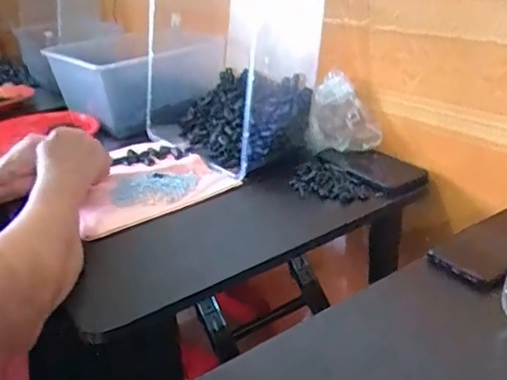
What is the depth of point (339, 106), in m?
0.778
